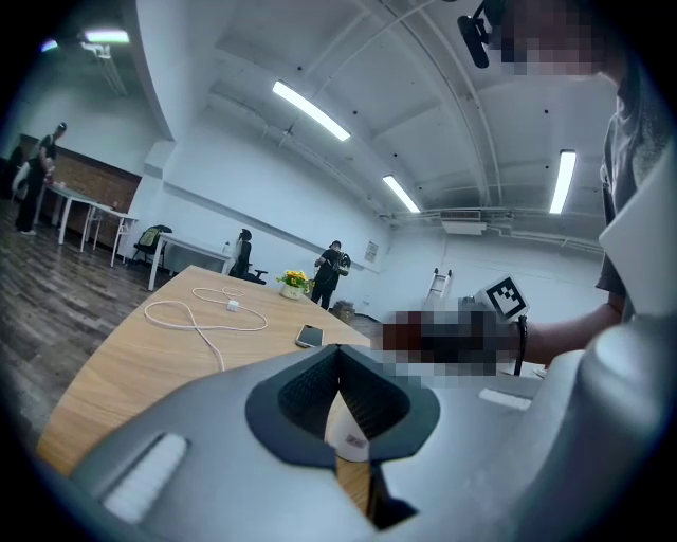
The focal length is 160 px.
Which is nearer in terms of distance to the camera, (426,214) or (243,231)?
(243,231)

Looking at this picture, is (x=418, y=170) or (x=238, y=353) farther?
(x=418, y=170)

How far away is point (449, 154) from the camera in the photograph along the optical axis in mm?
2033

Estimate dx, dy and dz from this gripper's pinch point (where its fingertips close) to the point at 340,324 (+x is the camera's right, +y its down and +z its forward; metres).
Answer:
(0.004, 0.234, 0.666)

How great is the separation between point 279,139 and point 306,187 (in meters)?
1.13

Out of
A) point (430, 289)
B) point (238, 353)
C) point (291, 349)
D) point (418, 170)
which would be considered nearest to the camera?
point (238, 353)

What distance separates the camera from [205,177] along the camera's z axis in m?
2.04

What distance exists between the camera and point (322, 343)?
0.50 metres

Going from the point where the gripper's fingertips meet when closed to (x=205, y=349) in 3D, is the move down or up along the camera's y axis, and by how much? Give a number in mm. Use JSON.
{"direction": "down", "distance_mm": 114}

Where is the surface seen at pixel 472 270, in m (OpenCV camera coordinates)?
(3.029, 0.068, 2.973)

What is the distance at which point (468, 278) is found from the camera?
2995 millimetres

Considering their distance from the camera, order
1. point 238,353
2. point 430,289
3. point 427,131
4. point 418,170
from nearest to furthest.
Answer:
point 238,353
point 427,131
point 418,170
point 430,289

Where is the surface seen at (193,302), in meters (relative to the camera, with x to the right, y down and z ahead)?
(-0.459, 0.111, 0.399)

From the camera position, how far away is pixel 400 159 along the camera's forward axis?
2.61 m

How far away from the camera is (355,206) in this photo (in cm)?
400.6

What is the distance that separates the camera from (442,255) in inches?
141.91

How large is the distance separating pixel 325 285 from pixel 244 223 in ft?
6.23

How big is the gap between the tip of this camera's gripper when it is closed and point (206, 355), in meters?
0.31

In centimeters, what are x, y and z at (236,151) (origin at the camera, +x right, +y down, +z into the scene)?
(-182.5, -208.8, 221.9)

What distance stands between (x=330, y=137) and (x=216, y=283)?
3.11 m

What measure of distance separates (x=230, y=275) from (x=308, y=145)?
278.6cm

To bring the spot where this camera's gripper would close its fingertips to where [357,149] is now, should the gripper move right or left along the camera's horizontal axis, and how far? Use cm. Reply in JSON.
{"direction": "right", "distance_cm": 36.1}

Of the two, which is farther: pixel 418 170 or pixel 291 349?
pixel 418 170

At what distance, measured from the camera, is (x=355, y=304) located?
182.03 inches

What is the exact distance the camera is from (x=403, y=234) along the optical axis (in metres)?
4.67

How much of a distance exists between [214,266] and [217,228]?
0.69 meters

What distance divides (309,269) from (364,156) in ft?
8.74
